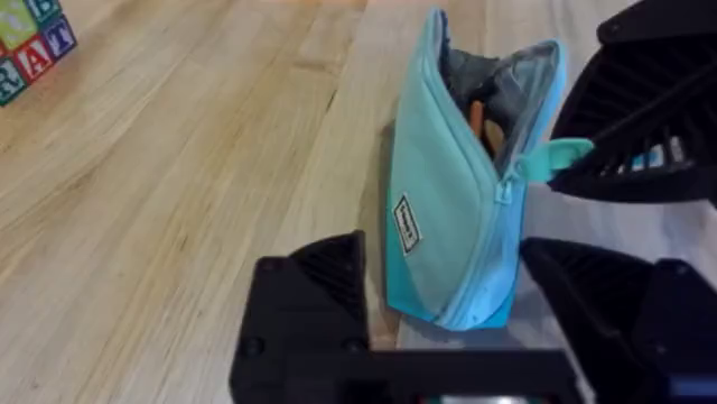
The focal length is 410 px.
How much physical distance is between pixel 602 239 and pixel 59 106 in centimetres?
42.9

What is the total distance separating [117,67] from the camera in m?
0.347

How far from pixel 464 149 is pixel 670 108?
0.272ft

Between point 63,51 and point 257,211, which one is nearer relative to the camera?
point 257,211

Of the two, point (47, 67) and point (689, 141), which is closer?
point (689, 141)

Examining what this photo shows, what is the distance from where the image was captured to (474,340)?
252 millimetres

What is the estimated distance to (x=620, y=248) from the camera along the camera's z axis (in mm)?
311

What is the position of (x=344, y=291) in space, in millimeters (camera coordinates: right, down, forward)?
(-4, 31, 149)

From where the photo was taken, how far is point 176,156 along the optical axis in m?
0.301

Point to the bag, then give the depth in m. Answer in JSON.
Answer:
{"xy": [448, 226], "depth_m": 0.215}

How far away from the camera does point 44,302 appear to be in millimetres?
231

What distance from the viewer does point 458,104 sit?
1.090 feet

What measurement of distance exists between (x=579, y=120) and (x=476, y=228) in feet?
0.216

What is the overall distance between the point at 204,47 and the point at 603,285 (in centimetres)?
36.6

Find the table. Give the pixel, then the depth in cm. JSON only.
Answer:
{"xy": [169, 226], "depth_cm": 26.8}

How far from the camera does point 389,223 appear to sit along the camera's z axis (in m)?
0.271

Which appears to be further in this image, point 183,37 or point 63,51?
point 183,37

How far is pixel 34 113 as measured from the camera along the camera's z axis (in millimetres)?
307

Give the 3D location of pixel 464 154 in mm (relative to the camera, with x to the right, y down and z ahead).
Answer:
(55, -26, 206)
